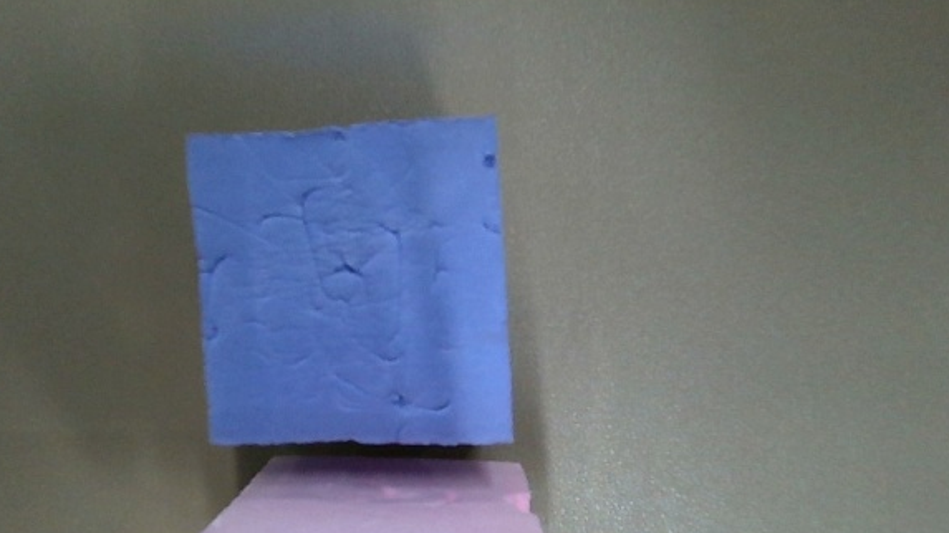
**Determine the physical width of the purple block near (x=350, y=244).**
2.3 inches

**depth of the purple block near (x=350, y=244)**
4.8 inches

